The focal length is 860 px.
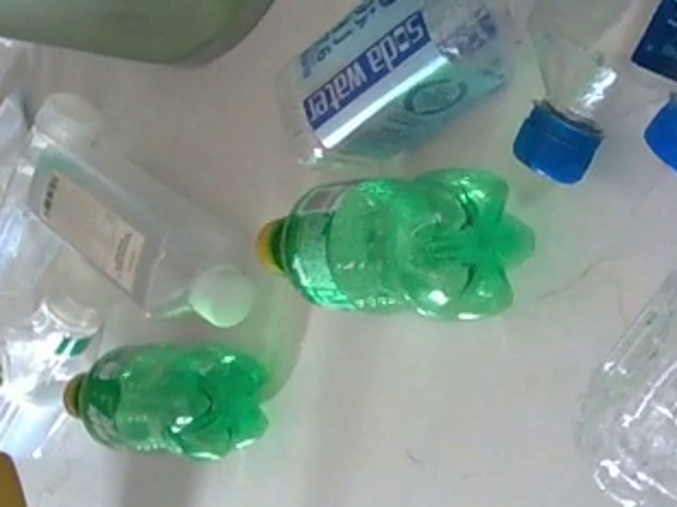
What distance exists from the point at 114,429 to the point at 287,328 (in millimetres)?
109

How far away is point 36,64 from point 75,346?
0.264 meters

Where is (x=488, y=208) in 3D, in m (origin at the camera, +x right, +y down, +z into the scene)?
(0.059, -0.018, 0.334)

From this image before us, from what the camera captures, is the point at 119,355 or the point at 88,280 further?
the point at 88,280

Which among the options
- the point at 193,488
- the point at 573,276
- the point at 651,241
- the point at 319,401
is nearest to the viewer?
the point at 651,241

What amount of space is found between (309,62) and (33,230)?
32.6 centimetres

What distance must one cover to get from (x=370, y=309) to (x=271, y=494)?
159mm

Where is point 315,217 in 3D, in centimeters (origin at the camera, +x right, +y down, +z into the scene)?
(-0.9, -1.6, 38.1)

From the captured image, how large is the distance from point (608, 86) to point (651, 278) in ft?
0.258

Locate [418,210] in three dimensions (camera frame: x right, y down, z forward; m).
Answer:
(0.032, -0.017, 0.337)

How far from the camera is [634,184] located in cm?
32.9

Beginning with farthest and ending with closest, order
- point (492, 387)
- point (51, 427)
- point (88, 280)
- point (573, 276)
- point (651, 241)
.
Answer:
point (51, 427) → point (88, 280) → point (492, 387) → point (573, 276) → point (651, 241)

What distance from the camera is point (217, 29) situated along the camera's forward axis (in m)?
0.511

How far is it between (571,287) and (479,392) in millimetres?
67

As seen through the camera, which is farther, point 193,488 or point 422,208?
point 193,488

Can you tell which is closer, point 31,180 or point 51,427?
point 31,180

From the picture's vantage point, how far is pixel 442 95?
1.196 ft

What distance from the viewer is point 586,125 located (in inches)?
12.29

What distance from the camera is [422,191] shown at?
34.2cm

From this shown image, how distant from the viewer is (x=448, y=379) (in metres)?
0.395

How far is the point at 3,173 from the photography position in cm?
63.7

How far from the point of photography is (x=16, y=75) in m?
0.757

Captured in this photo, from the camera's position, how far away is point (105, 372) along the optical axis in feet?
1.659
